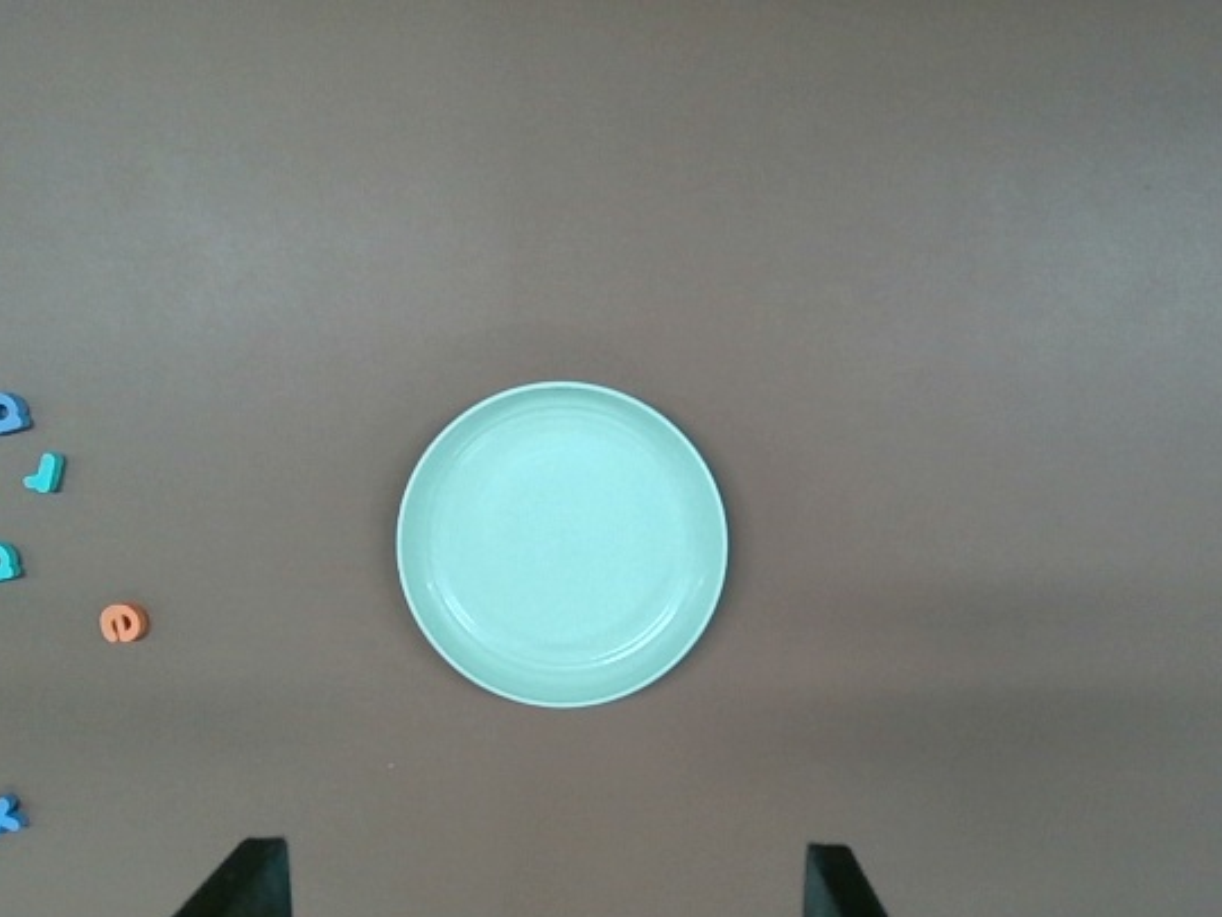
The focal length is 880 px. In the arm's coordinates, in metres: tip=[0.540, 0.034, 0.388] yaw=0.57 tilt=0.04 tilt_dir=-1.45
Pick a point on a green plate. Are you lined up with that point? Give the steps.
Green plate: pixel (559, 545)
Going straight down, the gripper lands at: (599, 549)
Gap right in the picture ≈ -0.025 m
Gap up in the picture ≈ 0.003 m
Picture right, in the arm's axes = (cos(yaw), sin(yaw)) = (cos(0.57), sin(0.57)) = (0.842, 0.540)
Picture up, in the arm's axes = (-sin(yaw), cos(yaw)) = (-0.540, 0.842)
Move = gap right × picture right + gap up × picture up = -0.025 × (0.842, 0.540) + 0.003 × (-0.540, 0.842) = (-0.023, -0.011) m
Goal = tip + move = (0.540, 0.034) + (-0.023, -0.011) = (0.517, 0.023) m
Length of the move = √((-0.023)² + (-0.011)²) = 0.025 m
Lined up (within 0.02 m)? 0.025 ≥ 0.02, so no
